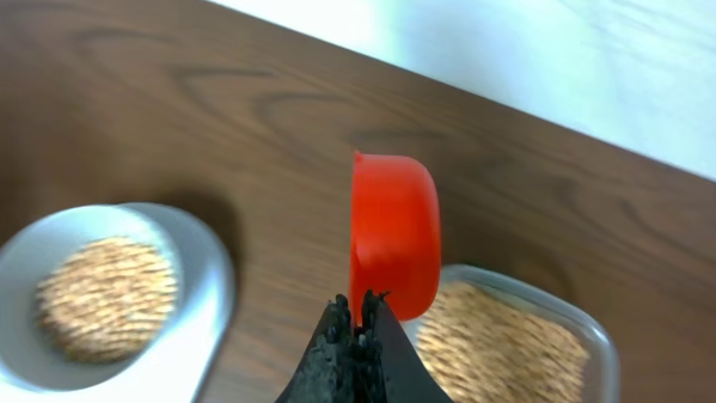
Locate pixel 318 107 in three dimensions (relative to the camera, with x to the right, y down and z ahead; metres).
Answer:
(-0.042, -0.101, 0.413)

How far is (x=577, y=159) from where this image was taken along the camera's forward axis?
442 mm

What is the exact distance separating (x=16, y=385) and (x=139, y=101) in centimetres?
26.5

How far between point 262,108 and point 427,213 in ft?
1.041

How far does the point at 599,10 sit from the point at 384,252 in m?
0.326

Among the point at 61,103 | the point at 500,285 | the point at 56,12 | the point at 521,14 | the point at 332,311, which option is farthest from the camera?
the point at 56,12

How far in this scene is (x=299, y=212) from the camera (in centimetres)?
37.3

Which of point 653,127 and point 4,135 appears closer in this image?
point 4,135

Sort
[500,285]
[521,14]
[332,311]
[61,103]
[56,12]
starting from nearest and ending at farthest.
1. [332,311]
2. [500,285]
3. [521,14]
4. [61,103]
5. [56,12]

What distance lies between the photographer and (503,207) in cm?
40.9

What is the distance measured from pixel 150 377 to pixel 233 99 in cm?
26.6

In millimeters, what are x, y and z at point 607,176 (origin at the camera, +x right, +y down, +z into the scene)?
(280, -28, 441)

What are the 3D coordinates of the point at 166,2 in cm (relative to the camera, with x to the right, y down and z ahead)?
(-21.6, -22.4, 42.6)

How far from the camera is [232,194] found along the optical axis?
1.210ft

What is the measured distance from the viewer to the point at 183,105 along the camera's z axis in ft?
1.279

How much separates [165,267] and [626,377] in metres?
0.426

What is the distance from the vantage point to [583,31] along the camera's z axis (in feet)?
1.121

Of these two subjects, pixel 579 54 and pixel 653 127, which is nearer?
pixel 579 54

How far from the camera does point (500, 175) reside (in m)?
0.420

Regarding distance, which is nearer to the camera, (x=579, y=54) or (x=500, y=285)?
(x=500, y=285)

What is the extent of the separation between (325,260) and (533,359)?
19.3 cm

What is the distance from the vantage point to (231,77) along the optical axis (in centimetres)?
40.8

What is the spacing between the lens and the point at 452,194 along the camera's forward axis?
15.92 inches
